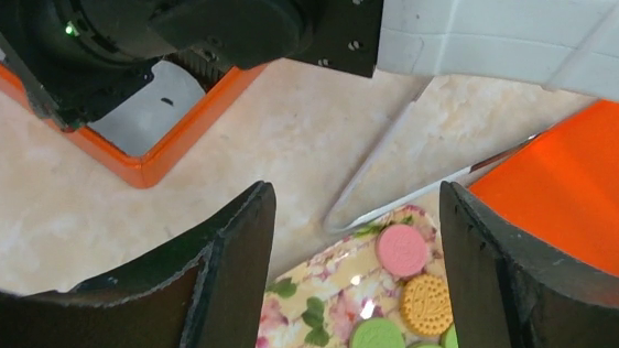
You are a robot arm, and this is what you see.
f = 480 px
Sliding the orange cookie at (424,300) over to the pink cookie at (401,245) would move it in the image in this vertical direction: up.
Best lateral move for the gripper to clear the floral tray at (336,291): right.
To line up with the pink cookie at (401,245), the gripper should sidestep right.
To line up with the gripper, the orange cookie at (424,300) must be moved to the left in this image.
